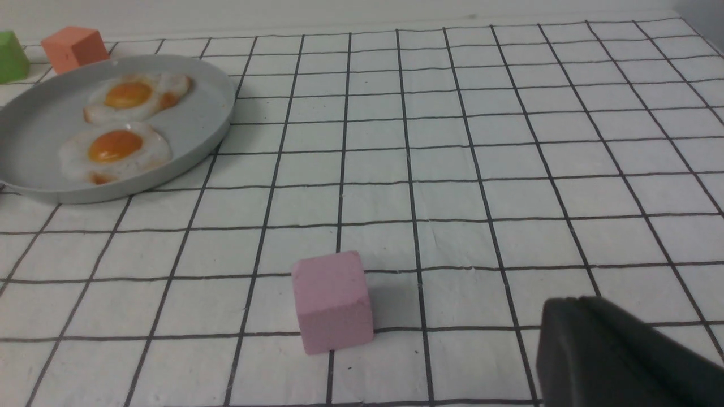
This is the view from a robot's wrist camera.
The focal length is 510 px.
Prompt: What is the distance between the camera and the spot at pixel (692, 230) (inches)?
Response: 12.2 inches.

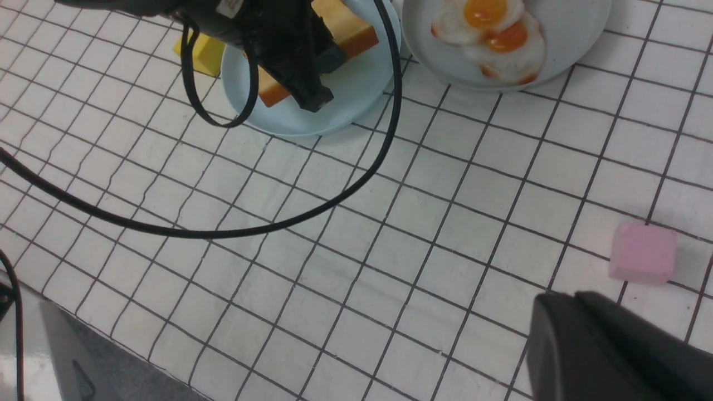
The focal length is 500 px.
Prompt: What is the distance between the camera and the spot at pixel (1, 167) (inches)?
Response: 22.9 inches.

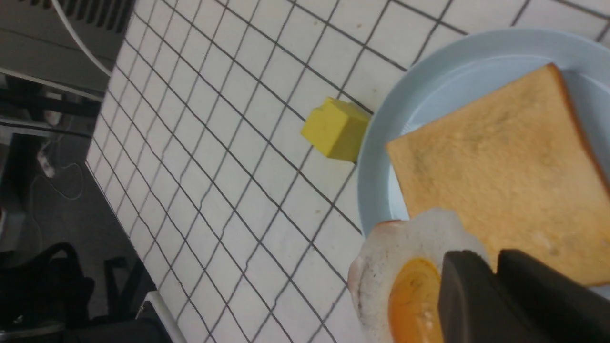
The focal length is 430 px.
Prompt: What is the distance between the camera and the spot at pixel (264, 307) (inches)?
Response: 15.9 inches.

